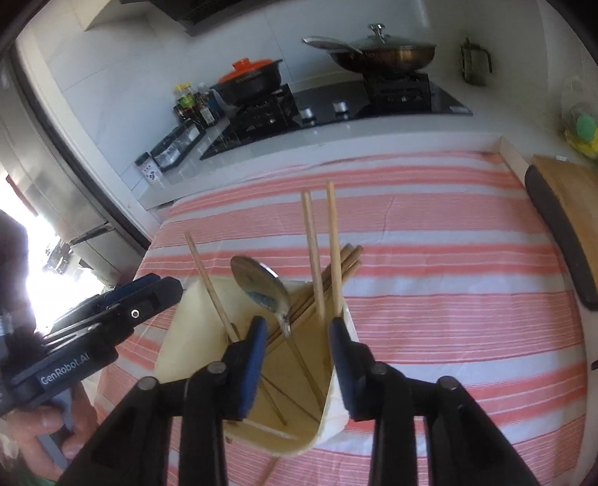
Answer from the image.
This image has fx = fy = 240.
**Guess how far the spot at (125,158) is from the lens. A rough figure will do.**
61 centimeters

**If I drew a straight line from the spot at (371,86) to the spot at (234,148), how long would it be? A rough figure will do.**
42 centimeters

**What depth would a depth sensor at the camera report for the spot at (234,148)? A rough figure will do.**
60 centimeters

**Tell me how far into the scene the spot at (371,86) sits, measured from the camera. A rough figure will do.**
54 centimeters

